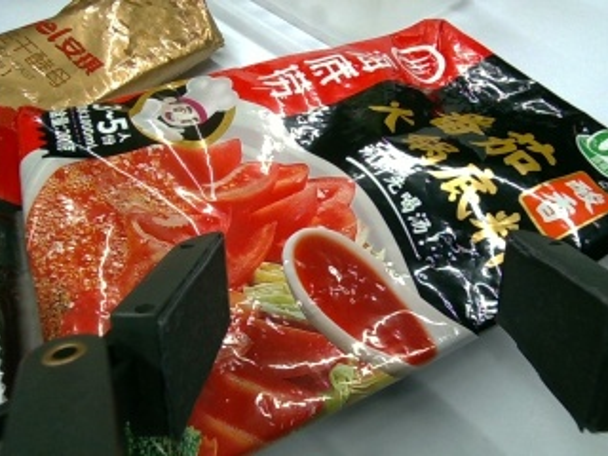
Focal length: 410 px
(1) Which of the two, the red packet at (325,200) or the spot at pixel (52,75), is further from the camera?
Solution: The spot at pixel (52,75) is further.
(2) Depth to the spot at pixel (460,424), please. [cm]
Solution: Approximately 11.7 cm.
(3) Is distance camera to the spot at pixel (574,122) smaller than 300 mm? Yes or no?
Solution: yes
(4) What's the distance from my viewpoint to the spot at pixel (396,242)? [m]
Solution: The depth is 0.119 m.
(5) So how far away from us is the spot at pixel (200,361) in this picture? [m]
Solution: Close to 0.075 m.
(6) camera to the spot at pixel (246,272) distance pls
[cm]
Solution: Maybe 11.8 cm.
